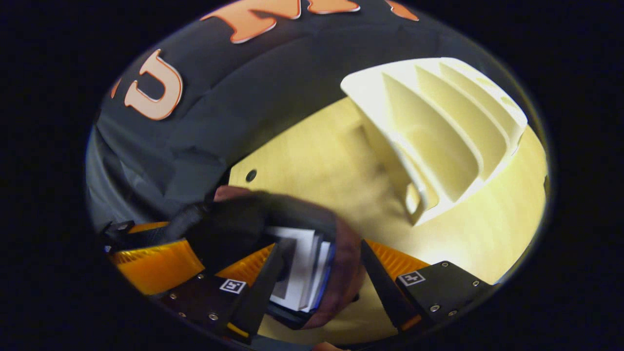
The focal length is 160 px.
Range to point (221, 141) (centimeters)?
roughly 47.4 cm
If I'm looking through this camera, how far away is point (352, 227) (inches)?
roughly 10.5 in
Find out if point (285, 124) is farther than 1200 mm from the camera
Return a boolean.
false
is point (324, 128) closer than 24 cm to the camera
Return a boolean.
false
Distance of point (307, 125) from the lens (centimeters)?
roughly 50.5 cm
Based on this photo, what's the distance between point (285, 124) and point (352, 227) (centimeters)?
roughly 43.8 cm
